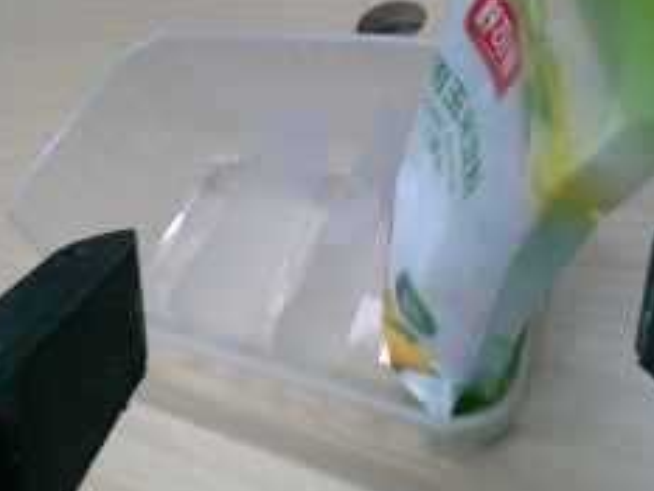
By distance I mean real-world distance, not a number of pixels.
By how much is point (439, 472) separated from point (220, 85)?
0.231 meters

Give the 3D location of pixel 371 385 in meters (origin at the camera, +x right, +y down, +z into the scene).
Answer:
(0.020, 0.062, 0.275)

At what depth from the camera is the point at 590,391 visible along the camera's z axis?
9.76 inches

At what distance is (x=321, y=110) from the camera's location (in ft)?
1.062

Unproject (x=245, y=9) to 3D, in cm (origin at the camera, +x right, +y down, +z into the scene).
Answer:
(-6.5, -18.9, 48.2)

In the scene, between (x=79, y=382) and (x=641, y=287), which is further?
(x=641, y=287)

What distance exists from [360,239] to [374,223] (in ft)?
0.041

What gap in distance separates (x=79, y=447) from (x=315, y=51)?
25.0 centimetres

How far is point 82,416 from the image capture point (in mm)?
76

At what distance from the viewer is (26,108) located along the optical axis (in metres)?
0.493

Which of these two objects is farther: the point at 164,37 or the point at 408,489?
the point at 164,37

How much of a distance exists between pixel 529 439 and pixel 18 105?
0.462m

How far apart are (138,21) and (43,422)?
20.24 inches

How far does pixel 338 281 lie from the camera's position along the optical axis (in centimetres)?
29.7

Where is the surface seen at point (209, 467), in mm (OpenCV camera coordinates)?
(-52, 99, 277)

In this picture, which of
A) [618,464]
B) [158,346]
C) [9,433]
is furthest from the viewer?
[158,346]

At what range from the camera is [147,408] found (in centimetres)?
30.3

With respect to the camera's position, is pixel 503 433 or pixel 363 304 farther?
pixel 363 304

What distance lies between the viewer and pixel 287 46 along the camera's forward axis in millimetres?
302

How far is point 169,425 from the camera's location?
11.62 inches

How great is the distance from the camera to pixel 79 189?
0.309 m

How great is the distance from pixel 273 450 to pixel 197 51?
0.685ft

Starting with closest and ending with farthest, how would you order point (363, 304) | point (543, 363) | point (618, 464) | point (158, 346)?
point (618, 464) → point (543, 363) → point (363, 304) → point (158, 346)
